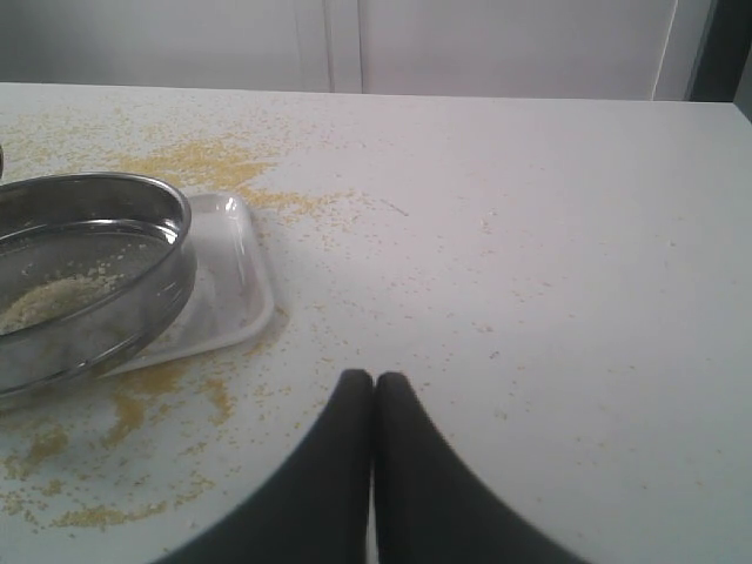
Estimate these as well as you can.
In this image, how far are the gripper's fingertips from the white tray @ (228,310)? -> 0.287 metres
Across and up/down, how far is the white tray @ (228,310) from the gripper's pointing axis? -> left: 0.095 metres and down: 0.097 metres
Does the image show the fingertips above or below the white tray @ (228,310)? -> below
